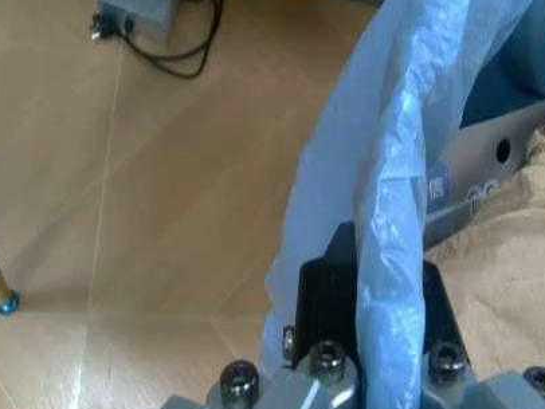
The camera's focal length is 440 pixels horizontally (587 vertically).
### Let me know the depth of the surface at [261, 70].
0.966m

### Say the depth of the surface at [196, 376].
0.746m

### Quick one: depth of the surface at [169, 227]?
0.829m

